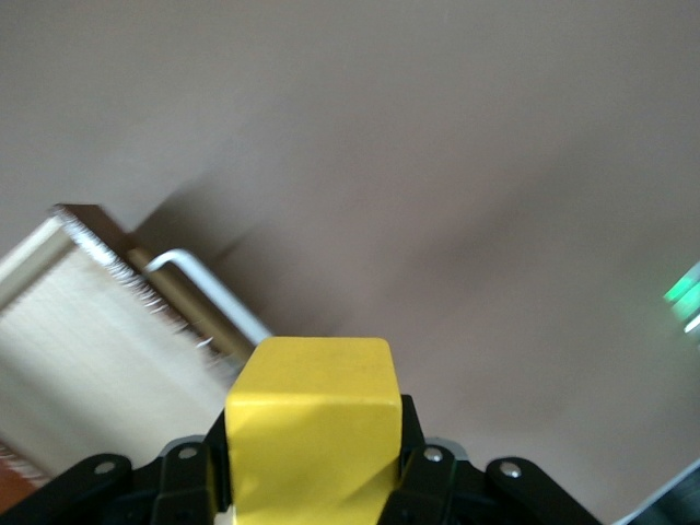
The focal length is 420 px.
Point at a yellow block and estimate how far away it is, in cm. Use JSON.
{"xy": [314, 401], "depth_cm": 11.8}
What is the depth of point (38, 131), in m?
0.49
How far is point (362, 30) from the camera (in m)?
0.50
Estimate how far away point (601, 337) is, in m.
0.60
